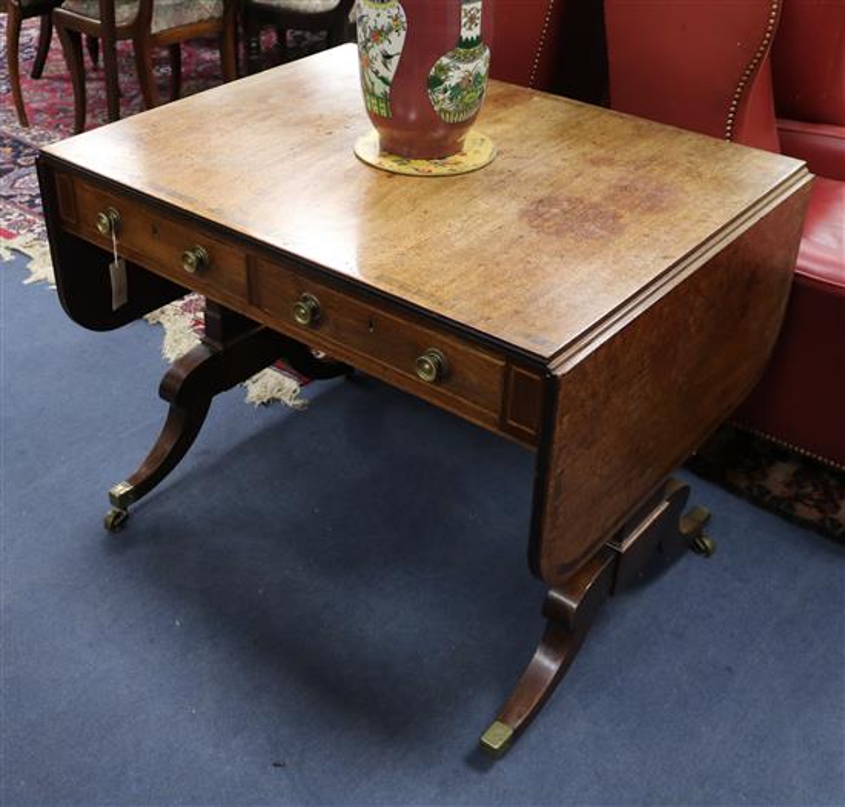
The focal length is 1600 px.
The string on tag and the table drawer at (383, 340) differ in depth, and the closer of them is the table drawer.
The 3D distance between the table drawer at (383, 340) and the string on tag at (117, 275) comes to 1.8 feet.
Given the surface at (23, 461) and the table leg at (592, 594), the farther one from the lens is the surface at (23, 461).
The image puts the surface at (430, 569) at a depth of 7.7 feet.
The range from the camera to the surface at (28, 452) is 8.3 feet.
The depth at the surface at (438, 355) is 5.9 feet.
